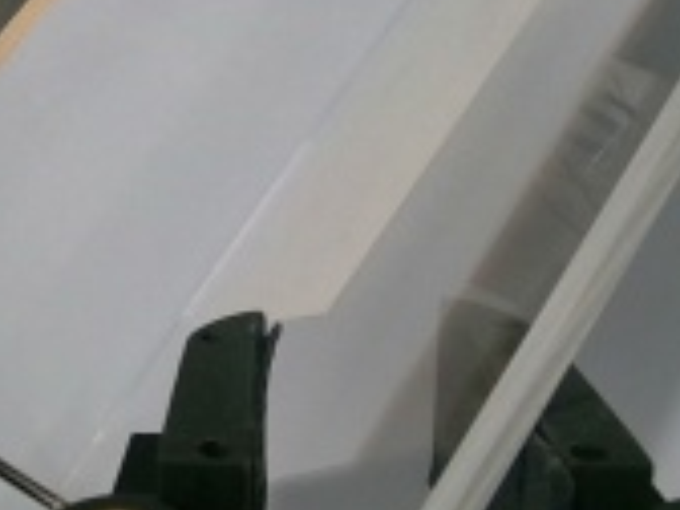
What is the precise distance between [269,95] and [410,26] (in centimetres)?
6.1

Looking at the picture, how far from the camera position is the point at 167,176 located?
35.6 centimetres

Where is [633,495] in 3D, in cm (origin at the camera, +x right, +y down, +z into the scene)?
(2.5, 2.1, 7.6)

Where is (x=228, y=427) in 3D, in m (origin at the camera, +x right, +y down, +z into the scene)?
(-0.011, 0.016, 0.082)

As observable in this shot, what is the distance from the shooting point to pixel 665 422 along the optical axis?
231 mm

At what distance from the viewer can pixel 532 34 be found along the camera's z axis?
319 millimetres

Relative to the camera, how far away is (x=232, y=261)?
0.316 metres

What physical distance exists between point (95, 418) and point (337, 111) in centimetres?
14.6

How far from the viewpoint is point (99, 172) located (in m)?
0.374

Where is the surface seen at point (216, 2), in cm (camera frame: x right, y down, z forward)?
(-5.8, -11.5, 40.9)

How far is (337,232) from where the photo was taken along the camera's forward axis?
0.304 metres

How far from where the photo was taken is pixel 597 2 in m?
0.314

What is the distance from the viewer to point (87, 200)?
1.203ft

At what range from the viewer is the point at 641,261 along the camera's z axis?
26.0cm

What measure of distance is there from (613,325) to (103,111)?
0.818 ft

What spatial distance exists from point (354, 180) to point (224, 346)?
212 millimetres

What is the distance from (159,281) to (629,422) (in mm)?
173

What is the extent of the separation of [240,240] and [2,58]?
22.6 centimetres
